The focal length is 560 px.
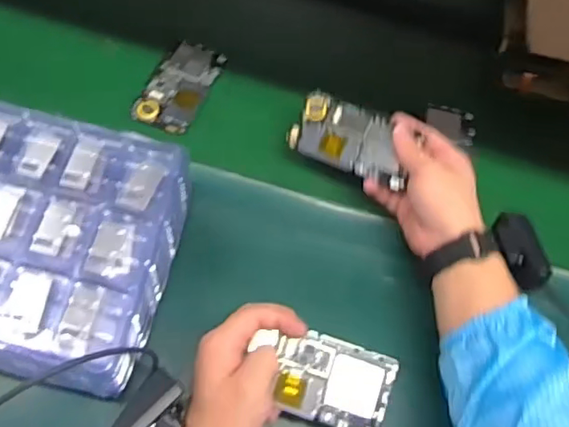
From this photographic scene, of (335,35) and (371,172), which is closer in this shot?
(371,172)

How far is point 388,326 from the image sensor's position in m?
0.552

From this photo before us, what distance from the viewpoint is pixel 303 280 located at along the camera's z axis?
21.66 inches

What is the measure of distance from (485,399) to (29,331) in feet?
1.157

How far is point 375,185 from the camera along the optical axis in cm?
55.9

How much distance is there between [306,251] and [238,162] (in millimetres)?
187

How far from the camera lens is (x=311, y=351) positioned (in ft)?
1.547

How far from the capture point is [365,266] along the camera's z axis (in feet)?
1.830

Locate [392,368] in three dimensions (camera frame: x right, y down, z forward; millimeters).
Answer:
(90, 129, 474)

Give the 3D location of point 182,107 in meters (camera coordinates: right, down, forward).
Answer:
(-0.113, -0.118, 0.616)

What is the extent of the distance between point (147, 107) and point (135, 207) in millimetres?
179

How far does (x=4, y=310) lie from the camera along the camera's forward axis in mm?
423

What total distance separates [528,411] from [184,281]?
0.994ft

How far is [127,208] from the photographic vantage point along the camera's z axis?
1.540 feet

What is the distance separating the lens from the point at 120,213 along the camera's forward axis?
18.38 inches

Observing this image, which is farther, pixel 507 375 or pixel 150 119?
pixel 150 119

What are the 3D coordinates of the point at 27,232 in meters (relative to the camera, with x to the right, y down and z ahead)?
(-0.210, 0.015, 0.449)

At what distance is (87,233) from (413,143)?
1.011 feet

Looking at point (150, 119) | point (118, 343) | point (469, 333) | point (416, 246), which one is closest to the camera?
point (118, 343)

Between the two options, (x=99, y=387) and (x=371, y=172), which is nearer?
(x=99, y=387)

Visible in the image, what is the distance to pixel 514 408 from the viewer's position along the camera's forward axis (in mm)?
423

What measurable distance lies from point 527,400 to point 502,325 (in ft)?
0.199

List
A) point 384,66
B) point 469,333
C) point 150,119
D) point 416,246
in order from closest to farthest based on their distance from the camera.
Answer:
point 469,333, point 416,246, point 150,119, point 384,66
